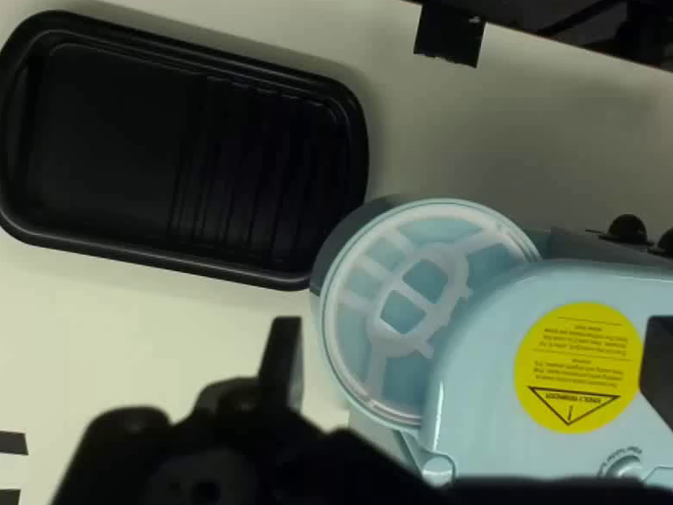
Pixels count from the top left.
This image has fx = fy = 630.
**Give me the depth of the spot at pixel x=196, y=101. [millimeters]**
453 millimeters

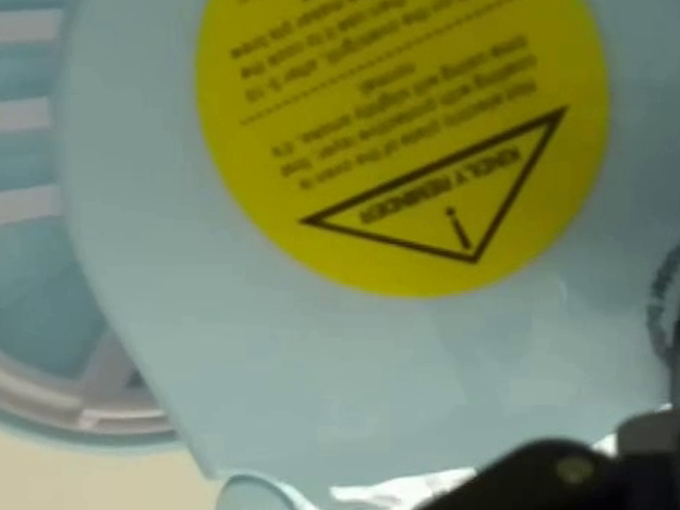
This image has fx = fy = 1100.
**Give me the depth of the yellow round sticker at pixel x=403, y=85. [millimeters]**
170 millimeters

